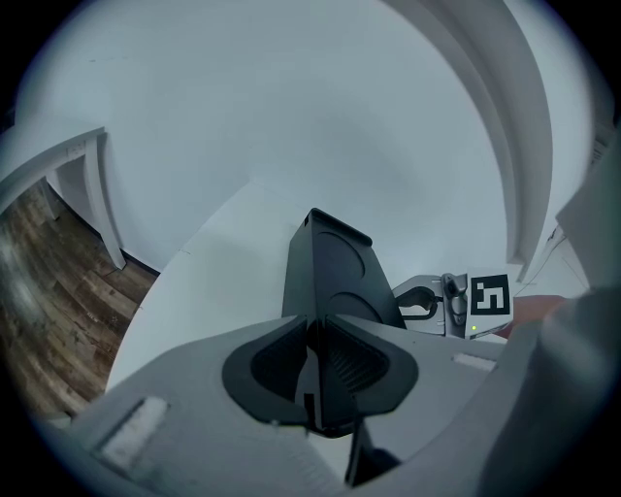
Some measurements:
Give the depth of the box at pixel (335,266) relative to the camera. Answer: Somewhere near 16 cm.
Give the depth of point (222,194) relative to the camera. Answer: Somewhere near 34 cm.
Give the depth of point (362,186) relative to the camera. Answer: Somewhere near 33 cm.
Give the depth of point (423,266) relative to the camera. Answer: Somewhere near 53 cm.
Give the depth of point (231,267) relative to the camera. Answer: Somewhere near 16 cm.
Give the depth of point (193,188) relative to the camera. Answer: Somewhere near 33 cm.
